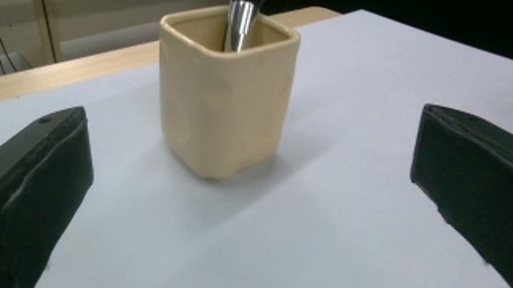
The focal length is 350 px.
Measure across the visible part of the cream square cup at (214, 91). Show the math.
True span ~ 9.5 cm
Opposite edges: (160, 82), (287, 104)
Span in the image = sqrt((287 - 160)**2 + (104 - 82)**2) = 129 px
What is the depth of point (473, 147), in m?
0.07
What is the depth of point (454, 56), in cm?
50.1
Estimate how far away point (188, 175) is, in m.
0.27
